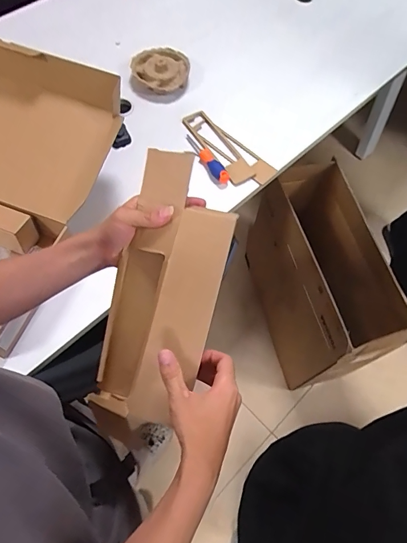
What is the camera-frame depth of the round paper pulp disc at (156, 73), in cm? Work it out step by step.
Edges: (130, 67), (190, 67)
Real span parallel to the image plane ≈ 16.7 cm
Apparent span = 190 − 130 = 60 px
Focal length ≈ 380 px
Depth = focal length × real span / apparent span = 380 × 16.7 / 60 = 105.8 cm
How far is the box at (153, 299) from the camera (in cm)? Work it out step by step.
Edges: (192, 154), (119, 440)
Real span parallel to the image plane ≈ 36.9 cm
Apparent span = √((192 − 119)² + (440 − 154)²) = 295 px
Depth = focal length × real span / apparent span = 380 × 36.9 / 295 = 47.5 cm
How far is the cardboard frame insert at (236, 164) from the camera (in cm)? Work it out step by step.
Edges: (182, 119), (264, 185)
Real span parallel to the image plane ≈ 27.4 cm
Apparent span = √((264 − 182)² + (185 − 119)²) = 105 px
Depth = focal length × real span / apparent span = 380 × 27.4 / 105 = 99.2 cm
